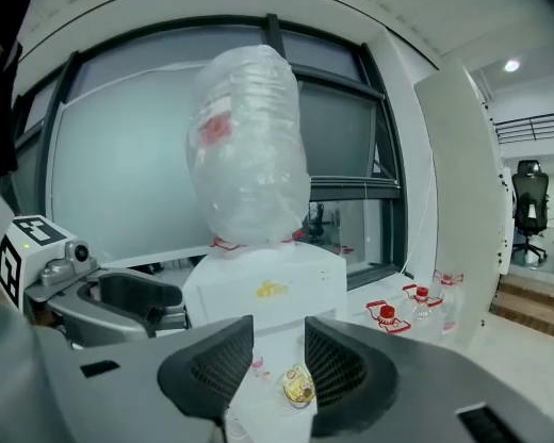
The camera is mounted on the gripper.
### Checking: how far is the spot at [377, 256] from my camera right now, in centimetres? Return JSON.
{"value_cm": 145.0}

### From the camera's point of view, is the spot at [403, 173] more than 190 centimeters away? Return JSON.
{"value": false}

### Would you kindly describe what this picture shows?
A gripper's dark jaws point towards a small round yellowish item in front of a white box-like object, with a large window behind and clear bottles with red caps to the right.

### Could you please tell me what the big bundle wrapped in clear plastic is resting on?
The plastic-wrapped bundle is resting on top of a white box-like object.

### Is the camera more than 13 centimeters away from the white dispenser located at [264, 282]? Return JSON.
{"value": true}

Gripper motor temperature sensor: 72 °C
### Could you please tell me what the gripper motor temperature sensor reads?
The gripper motor temperature sensor reads 72 °C.

### Camera distance of the spot at [295, 269], in centimetres? Return JSON.
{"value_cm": 27.0}

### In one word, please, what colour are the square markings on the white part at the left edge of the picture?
Black

